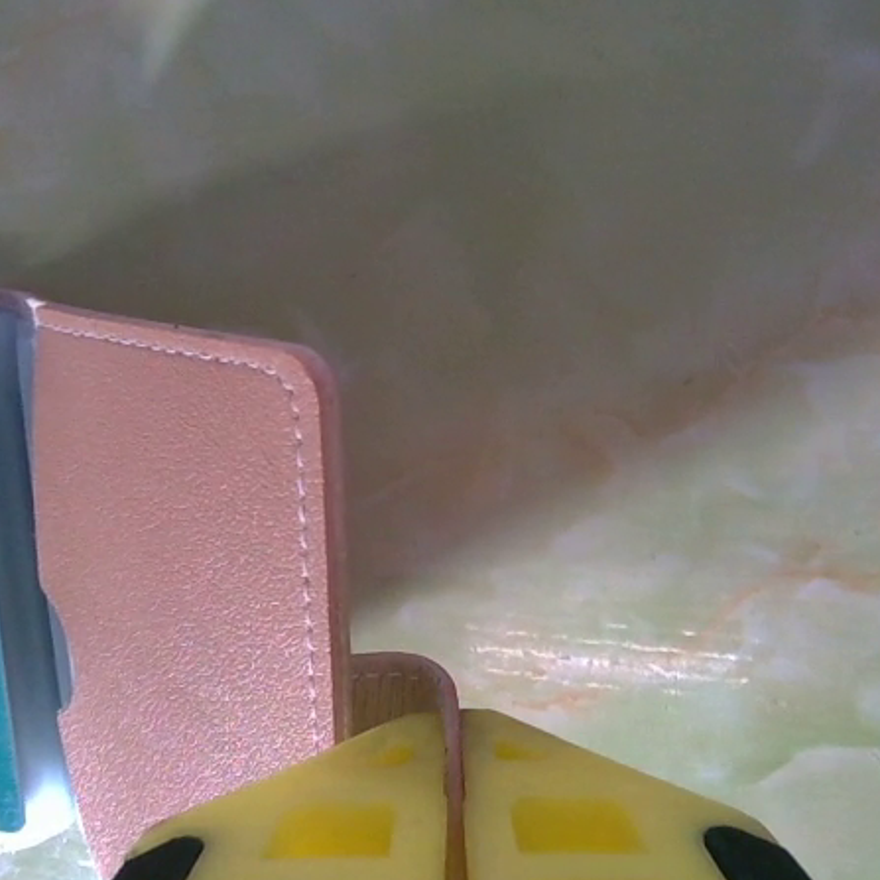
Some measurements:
- Considering only up and down in the image, which one takes the gripper away from the tan leather wallet?
[a] up
[b] down
- [b] down
- Which way along the left-right axis of the frame is the hand from the tan leather wallet?
[a] right
[b] left
- [a] right
- Is a 0.05 metres forward movement of the gripper going to overshoot the tan leather wallet with the fingertips?
[a] No
[b] Yes
- [b] Yes
